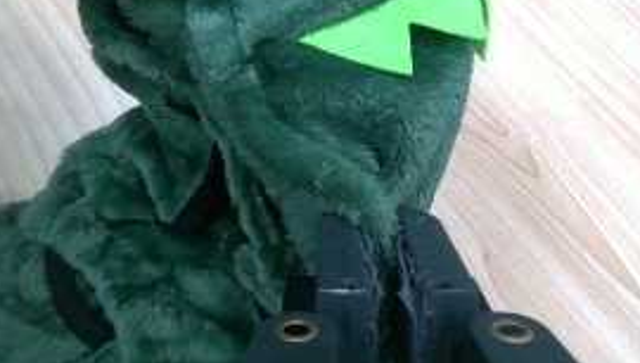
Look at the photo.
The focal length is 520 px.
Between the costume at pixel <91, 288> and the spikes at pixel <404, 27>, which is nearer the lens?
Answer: The spikes is nearer.
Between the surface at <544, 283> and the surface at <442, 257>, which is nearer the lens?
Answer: The surface at <442, 257> is nearer.
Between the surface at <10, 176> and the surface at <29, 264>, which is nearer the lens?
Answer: The surface at <29, 264> is nearer.
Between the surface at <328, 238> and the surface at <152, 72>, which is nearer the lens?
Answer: The surface at <328, 238> is nearer.
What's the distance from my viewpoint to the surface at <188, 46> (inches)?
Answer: Looks like 3.9 inches.
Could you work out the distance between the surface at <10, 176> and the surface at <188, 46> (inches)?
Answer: Best guess: 6.1 inches.
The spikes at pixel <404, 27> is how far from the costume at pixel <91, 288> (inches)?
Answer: Roughly 5.3 inches.
